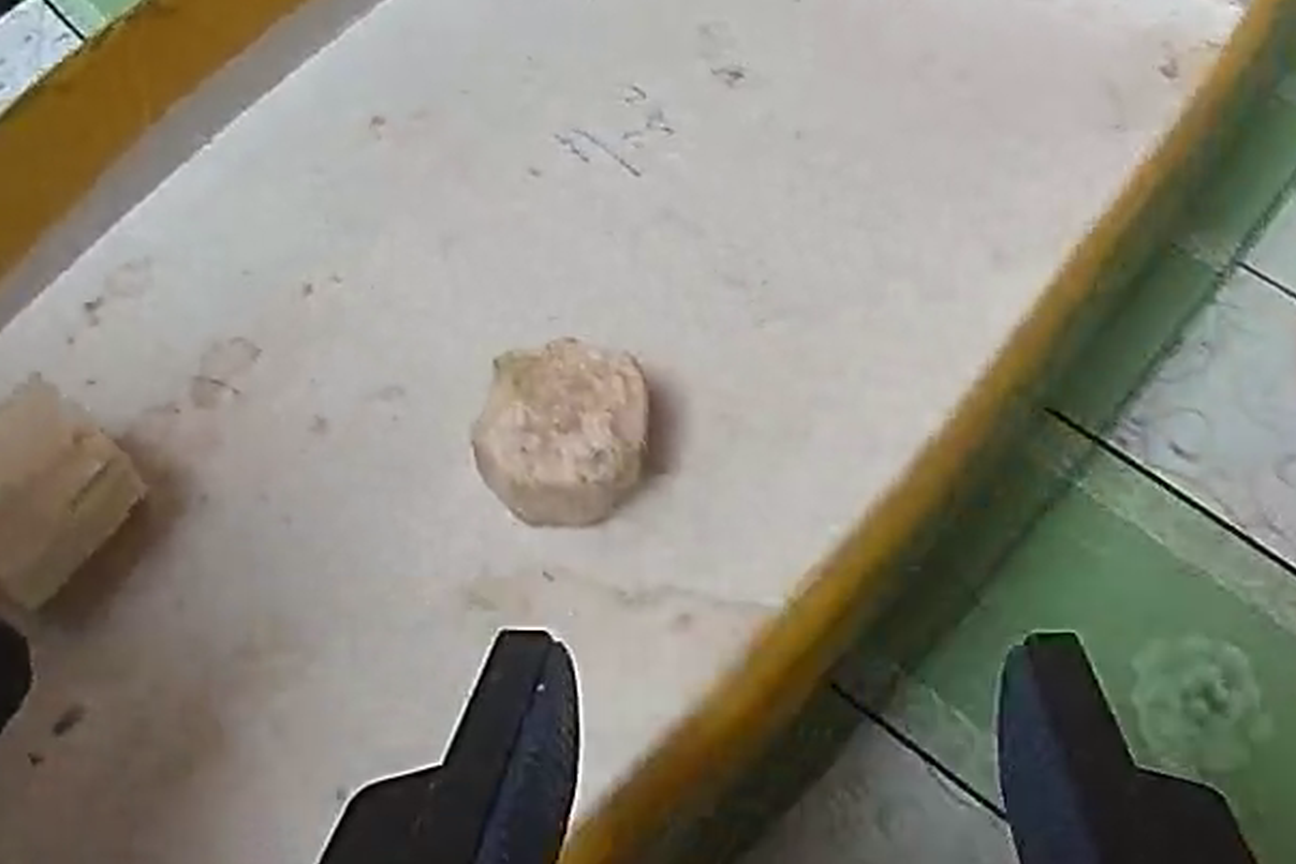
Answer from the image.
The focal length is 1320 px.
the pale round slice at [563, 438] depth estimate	20.2cm
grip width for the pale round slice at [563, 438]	2.8cm
